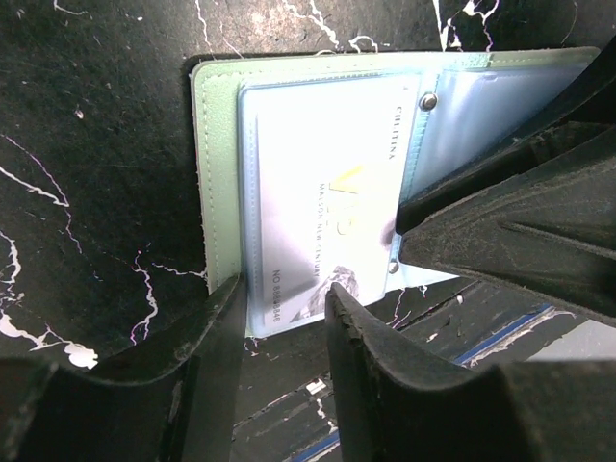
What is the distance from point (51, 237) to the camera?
11.7cm

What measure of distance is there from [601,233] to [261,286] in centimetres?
11.3

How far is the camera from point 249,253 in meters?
0.14

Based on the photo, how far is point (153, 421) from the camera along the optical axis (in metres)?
0.05

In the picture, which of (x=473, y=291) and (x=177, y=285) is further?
(x=473, y=291)

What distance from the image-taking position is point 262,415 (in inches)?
8.48

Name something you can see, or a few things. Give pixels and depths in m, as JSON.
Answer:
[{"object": "silvery card", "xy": [313, 192], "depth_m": 0.143}, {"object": "table", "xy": [34, 144], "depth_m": 0.103}]

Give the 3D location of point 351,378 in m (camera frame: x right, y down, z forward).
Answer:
(0.008, 0.028, 0.079)

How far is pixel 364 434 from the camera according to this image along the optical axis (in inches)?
2.65

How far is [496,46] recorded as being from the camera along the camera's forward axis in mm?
150

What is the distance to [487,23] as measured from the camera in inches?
5.62

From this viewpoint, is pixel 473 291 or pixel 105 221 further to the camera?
pixel 473 291

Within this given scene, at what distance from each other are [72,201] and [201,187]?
0.04m

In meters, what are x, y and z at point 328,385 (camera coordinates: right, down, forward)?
(0.011, 0.085, 0.229)

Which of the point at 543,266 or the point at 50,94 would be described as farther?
the point at 543,266

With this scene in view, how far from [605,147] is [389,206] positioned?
0.220ft

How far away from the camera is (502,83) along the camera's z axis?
0.484 feet

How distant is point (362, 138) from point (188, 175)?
2.28 inches
